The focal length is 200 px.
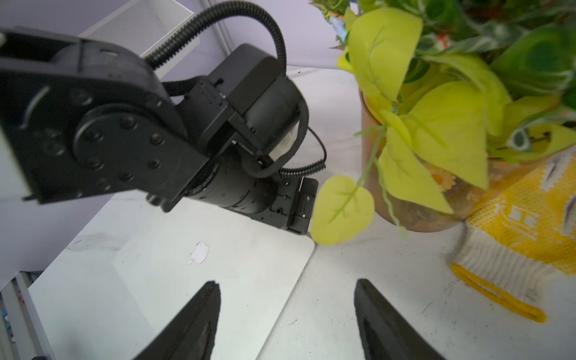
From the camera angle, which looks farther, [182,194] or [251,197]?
[251,197]

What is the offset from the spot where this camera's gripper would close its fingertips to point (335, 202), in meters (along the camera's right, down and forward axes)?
(0.029, -0.036, 0.021)

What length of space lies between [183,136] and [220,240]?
0.25 m

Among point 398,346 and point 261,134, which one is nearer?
point 398,346

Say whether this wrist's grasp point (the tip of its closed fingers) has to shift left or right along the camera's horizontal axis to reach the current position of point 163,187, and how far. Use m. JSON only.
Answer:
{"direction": "left", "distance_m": 0.071}

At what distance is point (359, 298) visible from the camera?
0.295ft

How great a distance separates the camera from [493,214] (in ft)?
0.78

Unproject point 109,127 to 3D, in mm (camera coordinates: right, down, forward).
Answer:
(-76, -20, 88)

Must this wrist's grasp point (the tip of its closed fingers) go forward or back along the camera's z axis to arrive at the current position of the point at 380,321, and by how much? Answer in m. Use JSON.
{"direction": "back", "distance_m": 0.025}

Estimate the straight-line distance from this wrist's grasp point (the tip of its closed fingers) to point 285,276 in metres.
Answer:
0.20

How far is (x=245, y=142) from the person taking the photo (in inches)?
6.09

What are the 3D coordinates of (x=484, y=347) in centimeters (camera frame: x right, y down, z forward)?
(20.0, 16.0, 20.2)

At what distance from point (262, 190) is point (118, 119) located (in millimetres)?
139

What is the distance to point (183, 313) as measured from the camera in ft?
0.24

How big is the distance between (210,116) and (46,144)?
0.07 metres

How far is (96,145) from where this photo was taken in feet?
0.29

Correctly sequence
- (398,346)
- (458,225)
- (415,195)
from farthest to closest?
(458,225)
(415,195)
(398,346)

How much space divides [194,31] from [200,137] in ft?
0.25

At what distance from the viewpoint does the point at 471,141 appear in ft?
0.27

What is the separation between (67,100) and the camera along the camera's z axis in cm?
7.9

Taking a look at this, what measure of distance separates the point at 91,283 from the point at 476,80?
552 millimetres

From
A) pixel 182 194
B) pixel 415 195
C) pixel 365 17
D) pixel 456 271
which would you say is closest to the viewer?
pixel 415 195

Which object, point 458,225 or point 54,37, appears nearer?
point 54,37

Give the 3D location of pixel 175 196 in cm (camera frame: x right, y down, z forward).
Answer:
(-6.8, 1.2, 12.6)

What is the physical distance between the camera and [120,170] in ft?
0.33

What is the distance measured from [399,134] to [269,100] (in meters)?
0.09

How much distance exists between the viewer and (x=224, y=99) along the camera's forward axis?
0.440 feet
